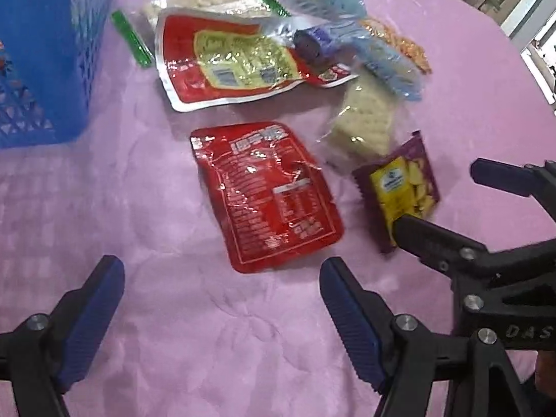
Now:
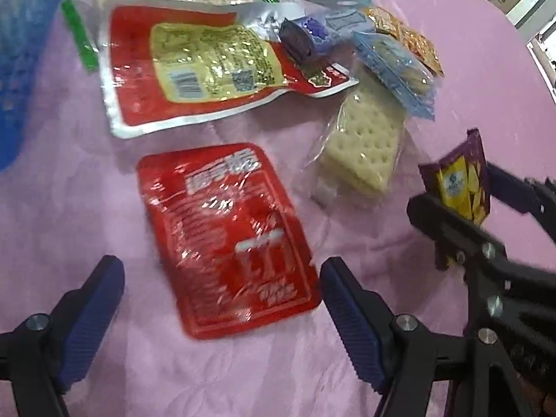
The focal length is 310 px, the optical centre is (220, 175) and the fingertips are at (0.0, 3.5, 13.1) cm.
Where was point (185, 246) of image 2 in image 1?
[232, 192]
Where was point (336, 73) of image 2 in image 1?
[340, 70]
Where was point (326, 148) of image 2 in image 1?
[336, 125]
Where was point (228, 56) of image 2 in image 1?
[255, 57]
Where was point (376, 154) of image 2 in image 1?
[376, 128]
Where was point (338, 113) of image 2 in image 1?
[343, 99]
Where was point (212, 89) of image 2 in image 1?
[245, 80]
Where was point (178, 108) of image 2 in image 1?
[220, 92]
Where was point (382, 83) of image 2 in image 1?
[377, 76]
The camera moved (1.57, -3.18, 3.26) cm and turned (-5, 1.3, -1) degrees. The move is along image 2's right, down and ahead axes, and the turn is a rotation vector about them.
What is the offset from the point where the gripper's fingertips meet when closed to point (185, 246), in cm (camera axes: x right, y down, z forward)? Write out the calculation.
Match in image 1: (232, 192)
Lens distortion: small
Corrected for the turn = (232, 192) rotated by (5, -1.3, 1) degrees = (225, 165)
Disparity in y = 165 - 246 = -81 px
Pixels from centre = 165 - 175 = -10 px
Depth = (focal length * move down - pixels from centre * move ahead) / disparity = (310 * (-3.18) - (-10) * 3.26) / (-81) = (-985.8 - (-32.6)) / (-81) = -953.2 / (-81) = 11.8 cm
Right of the camera = (x - centre x) * depth / focal length = (185 - 220) * 11.8 / 310 = -1.3 cm
Down from the camera = (y - centre y) * depth / focal length = (246 - 175) * 11.8 / 310 = 2.7 cm
From the fingertips = (right, down, depth) - fingertips = (-1.3, 2.7, 11.8) - (0.0, 3.5, 13.1) = (-1.3, -0.8, -1.3) cm
If I closed now, would that point be between the fingertips? maybe
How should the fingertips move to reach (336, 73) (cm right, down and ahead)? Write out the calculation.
Match in image 1: (340, 70)
Lens distortion: too large to triangulate
Estimated depth: about 16.0 cm
Right of the camera: about 6.5 cm
Down from the camera: about -5.8 cm
From the fingertips = (right, down, depth) - fingertips = (6.5, -5.8, 16.0) - (0.0, 3.5, 13.1) = (6.5, -9.3, 2.9) cm
If I closed now, would that point be between the fingertips? no
